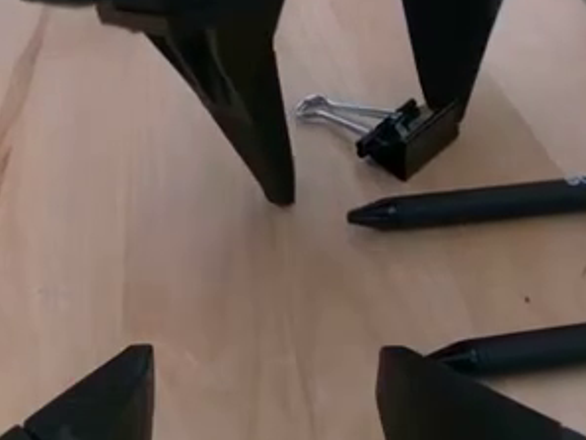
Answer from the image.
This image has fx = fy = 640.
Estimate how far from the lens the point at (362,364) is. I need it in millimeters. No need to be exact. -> 161
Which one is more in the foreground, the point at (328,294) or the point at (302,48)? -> point at (328,294)
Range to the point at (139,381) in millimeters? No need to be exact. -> 86
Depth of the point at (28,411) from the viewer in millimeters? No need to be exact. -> 148
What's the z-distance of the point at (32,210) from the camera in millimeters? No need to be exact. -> 208
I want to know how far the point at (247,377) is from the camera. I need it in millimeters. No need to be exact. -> 157
